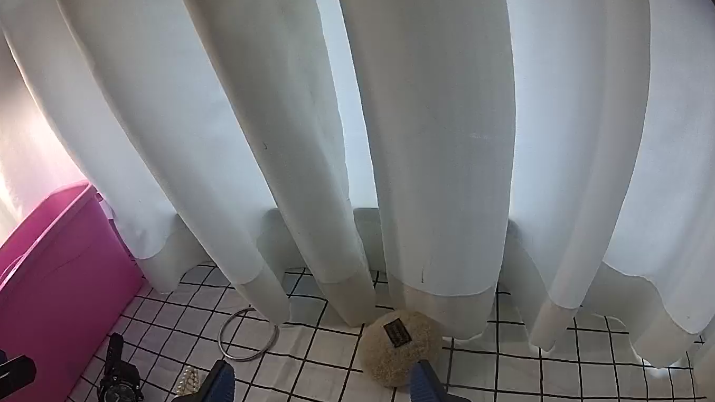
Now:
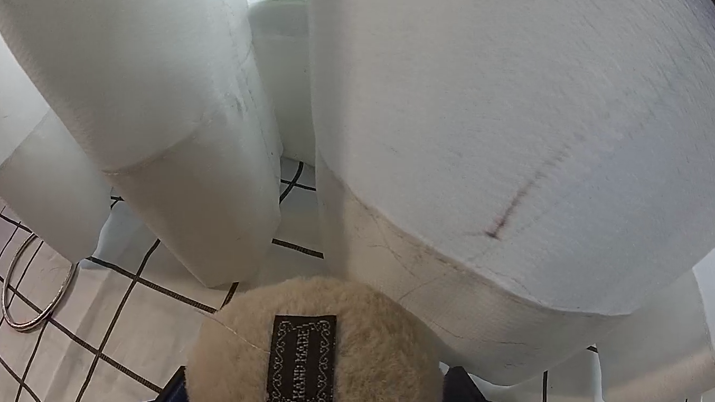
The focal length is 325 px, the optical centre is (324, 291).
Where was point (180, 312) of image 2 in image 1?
[342, 337]
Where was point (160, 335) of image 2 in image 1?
[335, 347]
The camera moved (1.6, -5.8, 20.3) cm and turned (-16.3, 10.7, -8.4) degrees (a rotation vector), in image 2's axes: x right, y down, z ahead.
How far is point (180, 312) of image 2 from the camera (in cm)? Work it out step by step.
In image 1: (342, 337)
Lens distortion: too large to triangulate
Depth by eye ≈ 12.4 cm
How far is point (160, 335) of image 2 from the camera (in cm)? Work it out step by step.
In image 1: (335, 347)
Lens distortion: too large to triangulate
Depth by eye ≈ 12.0 cm
